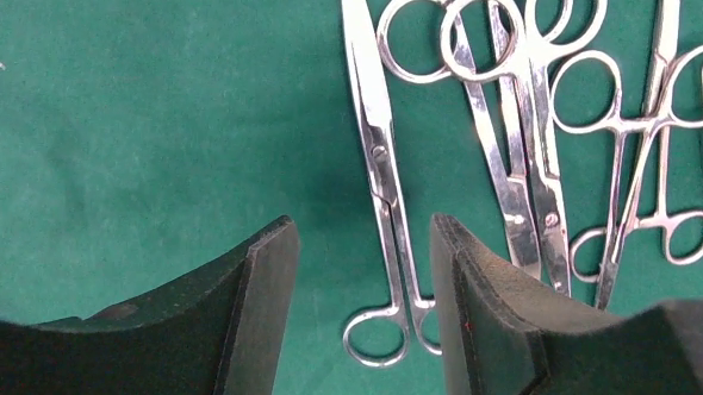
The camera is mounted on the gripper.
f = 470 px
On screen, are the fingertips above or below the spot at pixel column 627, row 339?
above
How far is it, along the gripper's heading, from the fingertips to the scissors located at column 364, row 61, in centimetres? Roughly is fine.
3 centimetres
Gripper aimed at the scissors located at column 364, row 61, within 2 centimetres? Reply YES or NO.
NO
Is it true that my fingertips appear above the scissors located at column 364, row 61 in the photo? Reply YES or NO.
NO
